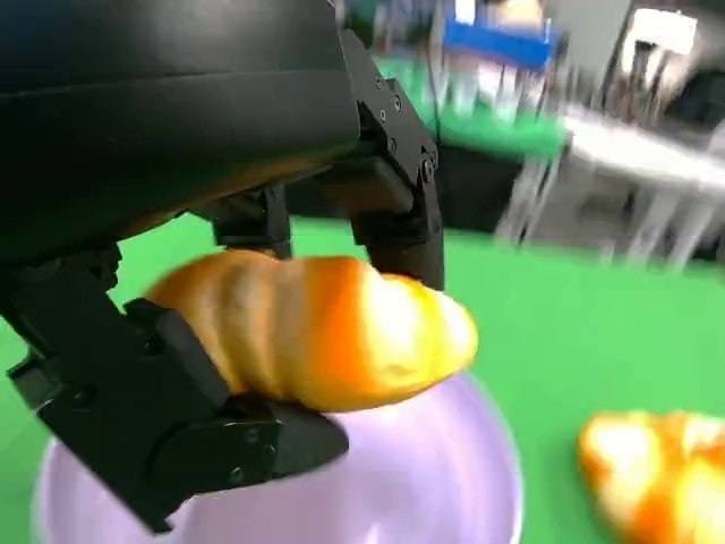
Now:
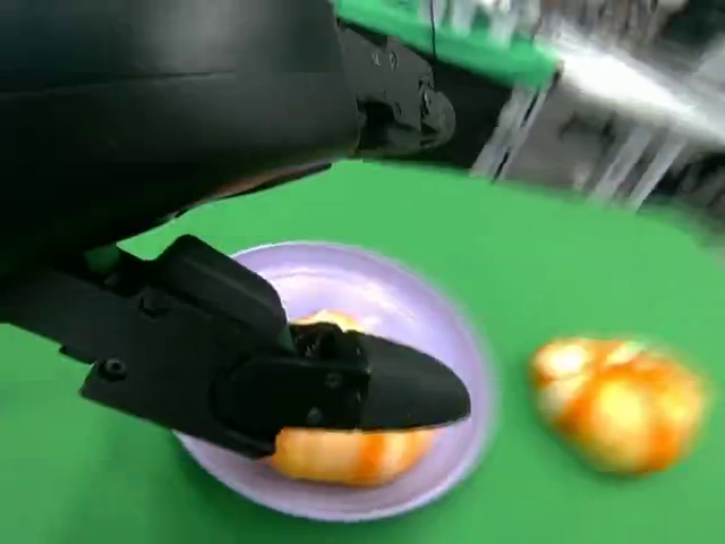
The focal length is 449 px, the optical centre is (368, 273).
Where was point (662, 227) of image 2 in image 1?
[710, 285]
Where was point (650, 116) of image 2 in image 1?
[672, 178]
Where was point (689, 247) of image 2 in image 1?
out of view
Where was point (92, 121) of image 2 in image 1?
on the gripper
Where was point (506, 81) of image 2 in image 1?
[515, 155]
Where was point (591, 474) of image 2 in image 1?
out of view
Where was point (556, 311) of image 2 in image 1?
[601, 382]
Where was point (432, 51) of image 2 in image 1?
[436, 133]
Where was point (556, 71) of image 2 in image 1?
[566, 144]
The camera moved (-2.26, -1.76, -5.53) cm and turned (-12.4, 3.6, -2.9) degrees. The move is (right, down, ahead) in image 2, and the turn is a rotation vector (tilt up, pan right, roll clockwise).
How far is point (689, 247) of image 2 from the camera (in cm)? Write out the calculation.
In image 1: out of view, so can't triangulate
Depth by eye ≈ 54.1 cm
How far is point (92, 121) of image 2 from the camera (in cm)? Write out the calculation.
In image 1: it moves with the camera, so can't triangulate
Depth by eye ≈ 5.4 cm
